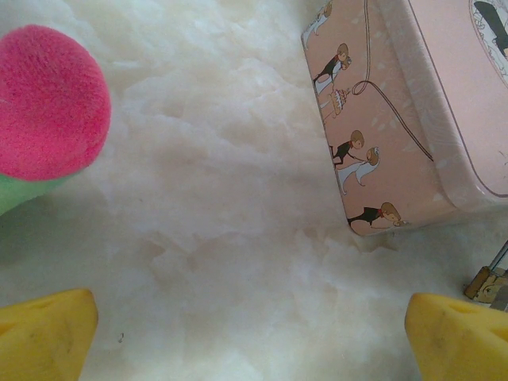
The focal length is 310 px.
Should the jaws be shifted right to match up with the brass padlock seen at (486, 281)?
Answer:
Yes.
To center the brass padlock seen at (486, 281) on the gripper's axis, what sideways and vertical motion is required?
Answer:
170 mm to the right / 84 mm down.
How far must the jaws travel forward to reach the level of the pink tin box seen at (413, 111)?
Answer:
97 mm.
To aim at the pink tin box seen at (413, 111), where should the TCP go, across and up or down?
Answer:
85 mm to the right / 39 mm up.
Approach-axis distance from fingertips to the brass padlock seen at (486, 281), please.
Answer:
105 mm.
